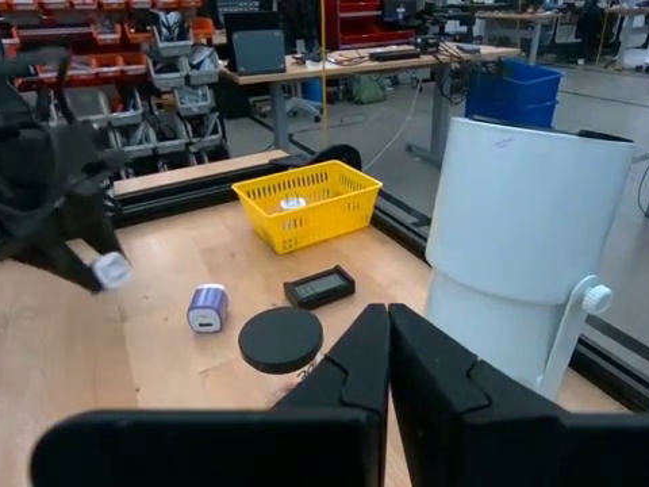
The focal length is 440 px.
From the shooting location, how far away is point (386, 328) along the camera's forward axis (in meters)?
0.09

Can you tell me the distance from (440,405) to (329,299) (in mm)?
358

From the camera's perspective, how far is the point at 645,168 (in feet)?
8.74

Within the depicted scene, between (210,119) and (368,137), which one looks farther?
(368,137)

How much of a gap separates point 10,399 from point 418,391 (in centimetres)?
38.1

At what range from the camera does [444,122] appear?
293.7 centimetres

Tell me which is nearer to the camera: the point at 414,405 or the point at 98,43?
the point at 414,405

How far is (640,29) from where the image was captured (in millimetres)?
4693

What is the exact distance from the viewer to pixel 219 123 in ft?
7.08

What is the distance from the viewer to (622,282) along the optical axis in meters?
1.73

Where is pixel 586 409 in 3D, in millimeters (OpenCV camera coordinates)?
(186, 118, 302)

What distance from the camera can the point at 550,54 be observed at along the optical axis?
199.40 inches

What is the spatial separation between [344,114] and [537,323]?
3968 millimetres

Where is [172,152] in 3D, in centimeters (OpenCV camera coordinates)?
(-71.0, -42.7, 208.4)

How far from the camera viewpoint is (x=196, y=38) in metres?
2.04

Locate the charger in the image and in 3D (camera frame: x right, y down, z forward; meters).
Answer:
(111, 271), at (-0.190, 0.025, 0.400)

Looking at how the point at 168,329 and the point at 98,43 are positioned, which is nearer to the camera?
the point at 168,329

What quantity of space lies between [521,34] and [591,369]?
5.56 m
